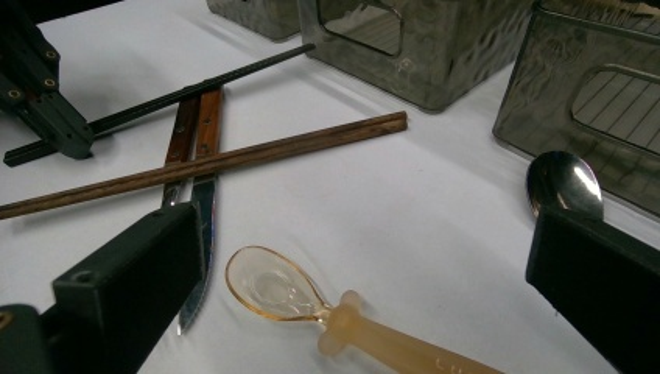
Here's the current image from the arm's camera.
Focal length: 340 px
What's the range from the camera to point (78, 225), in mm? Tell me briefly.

Point (78, 225) sits 194 mm from the camera.

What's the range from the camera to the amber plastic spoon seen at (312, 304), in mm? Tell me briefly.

The amber plastic spoon seen at (312, 304) sits 148 mm from the camera.

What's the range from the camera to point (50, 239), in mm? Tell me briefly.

Point (50, 239) sits 189 mm from the camera.

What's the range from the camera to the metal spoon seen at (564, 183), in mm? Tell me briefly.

The metal spoon seen at (564, 183) sits 162 mm from the camera.

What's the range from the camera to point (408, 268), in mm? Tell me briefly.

Point (408, 268) sits 157 mm from the camera.

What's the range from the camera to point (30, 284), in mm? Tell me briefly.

Point (30, 284) sits 169 mm from the camera.

